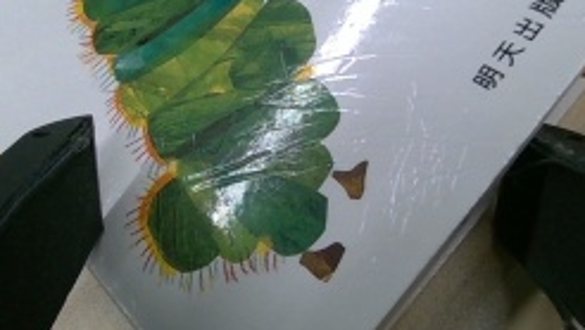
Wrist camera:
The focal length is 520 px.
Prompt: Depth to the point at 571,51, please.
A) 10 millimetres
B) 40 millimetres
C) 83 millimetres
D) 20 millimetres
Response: C

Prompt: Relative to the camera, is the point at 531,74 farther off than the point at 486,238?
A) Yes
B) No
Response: B

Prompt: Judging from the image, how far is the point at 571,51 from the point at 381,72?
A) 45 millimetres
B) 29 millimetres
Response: B

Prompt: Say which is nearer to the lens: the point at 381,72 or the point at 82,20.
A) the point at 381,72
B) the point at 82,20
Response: A

